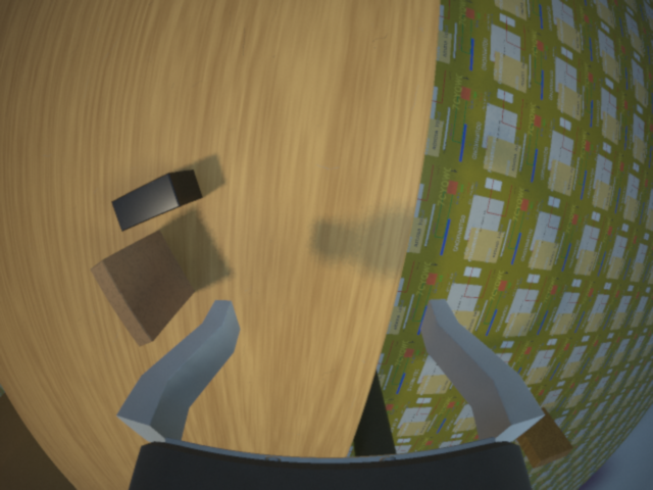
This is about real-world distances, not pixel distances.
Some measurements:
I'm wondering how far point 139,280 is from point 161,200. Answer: Roughly 5.7 centimetres
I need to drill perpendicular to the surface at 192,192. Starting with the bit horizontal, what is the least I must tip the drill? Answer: Roughly 0°
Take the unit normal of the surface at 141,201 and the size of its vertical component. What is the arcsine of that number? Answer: Roughly 90°
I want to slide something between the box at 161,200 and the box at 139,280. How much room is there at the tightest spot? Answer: Roughly 1.1 centimetres
